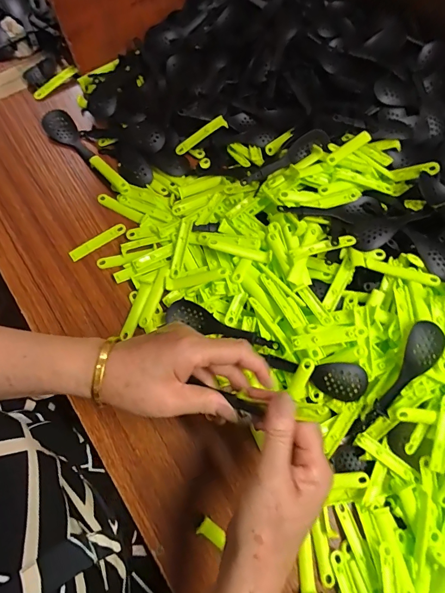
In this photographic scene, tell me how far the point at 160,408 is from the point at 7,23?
0.63 metres

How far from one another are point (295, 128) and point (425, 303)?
28.6cm

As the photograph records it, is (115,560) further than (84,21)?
No

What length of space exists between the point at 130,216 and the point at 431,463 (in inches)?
17.32

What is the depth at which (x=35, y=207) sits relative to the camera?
1.575 feet

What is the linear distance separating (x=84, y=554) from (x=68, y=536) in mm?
17

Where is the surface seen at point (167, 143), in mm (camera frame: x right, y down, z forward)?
(-74, -207, 489)

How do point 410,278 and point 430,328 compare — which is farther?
point 410,278

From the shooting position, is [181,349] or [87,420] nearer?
[181,349]

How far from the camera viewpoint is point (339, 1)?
0.59m

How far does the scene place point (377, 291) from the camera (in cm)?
39.7

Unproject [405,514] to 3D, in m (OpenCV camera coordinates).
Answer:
(0.181, 0.217, 0.359)

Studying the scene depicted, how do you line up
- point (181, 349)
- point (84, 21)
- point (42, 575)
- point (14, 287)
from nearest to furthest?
1. point (42, 575)
2. point (181, 349)
3. point (14, 287)
4. point (84, 21)

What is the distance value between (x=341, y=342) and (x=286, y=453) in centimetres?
15.3

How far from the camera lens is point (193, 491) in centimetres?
37.7

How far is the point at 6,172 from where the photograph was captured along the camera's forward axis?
0.50m

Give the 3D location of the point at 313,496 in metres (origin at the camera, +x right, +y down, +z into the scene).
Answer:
(0.064, 0.141, 0.254)

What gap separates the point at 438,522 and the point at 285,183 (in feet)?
1.29

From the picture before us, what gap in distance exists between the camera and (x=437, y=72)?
0.52 metres

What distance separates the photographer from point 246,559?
24.3 cm

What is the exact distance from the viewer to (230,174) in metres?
0.49

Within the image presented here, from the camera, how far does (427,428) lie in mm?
373

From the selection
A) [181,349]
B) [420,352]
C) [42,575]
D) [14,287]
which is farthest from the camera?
[14,287]
